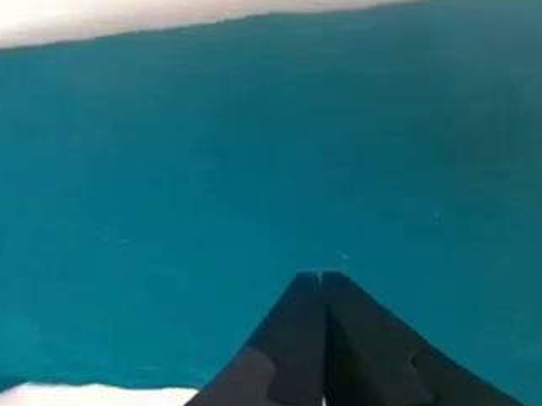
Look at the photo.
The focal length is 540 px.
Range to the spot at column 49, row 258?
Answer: 0.167 m
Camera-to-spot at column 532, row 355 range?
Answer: 0.152 m
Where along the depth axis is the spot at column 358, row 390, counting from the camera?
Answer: 0.069 m
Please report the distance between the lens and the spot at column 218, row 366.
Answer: 0.179 m
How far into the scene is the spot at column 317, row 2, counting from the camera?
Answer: 0.111 m
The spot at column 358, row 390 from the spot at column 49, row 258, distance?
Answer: 0.127 m
